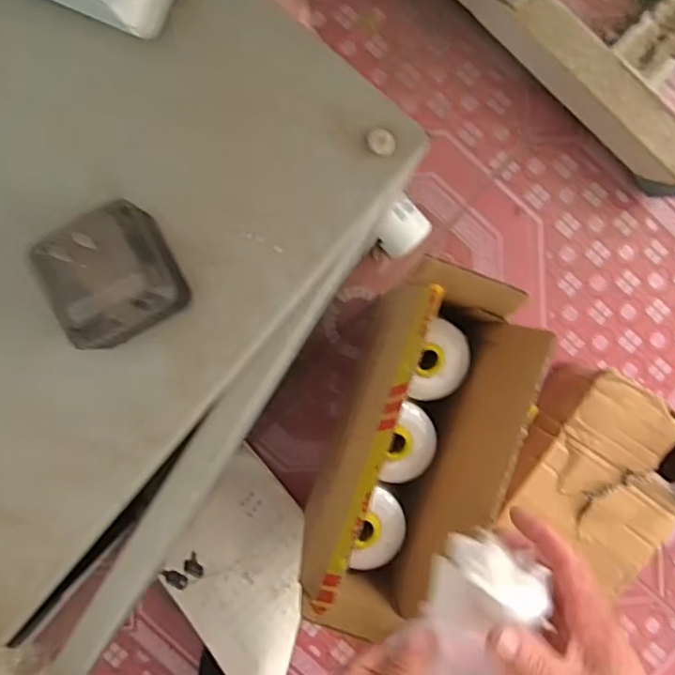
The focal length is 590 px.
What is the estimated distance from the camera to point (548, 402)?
630mm

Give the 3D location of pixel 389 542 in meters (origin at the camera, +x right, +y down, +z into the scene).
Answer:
(0.047, 0.187, 0.536)

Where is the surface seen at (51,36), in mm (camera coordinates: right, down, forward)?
(-158, -166, 324)

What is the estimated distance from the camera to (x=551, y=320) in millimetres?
704

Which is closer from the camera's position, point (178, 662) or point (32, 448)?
point (32, 448)

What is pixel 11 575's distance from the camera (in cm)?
31.2

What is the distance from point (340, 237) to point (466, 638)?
0.802ft

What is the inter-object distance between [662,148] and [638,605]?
1.755ft

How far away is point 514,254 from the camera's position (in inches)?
27.75

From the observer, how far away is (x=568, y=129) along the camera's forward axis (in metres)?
0.70

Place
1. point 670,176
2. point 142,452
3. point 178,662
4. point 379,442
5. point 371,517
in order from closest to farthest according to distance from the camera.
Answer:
point 142,452
point 379,442
point 371,517
point 670,176
point 178,662

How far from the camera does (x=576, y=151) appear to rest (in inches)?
27.69

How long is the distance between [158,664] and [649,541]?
0.57m

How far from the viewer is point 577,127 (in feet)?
2.30

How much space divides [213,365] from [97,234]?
0.09 meters

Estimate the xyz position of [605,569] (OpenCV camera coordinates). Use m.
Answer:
(0.268, 0.233, 0.589)

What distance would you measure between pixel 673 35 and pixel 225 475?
73.5 cm

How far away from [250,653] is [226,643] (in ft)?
0.09

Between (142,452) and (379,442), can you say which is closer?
(142,452)

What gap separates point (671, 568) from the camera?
0.72 meters

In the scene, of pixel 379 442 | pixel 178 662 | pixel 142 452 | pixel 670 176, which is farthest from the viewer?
pixel 178 662

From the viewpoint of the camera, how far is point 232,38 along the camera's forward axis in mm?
326
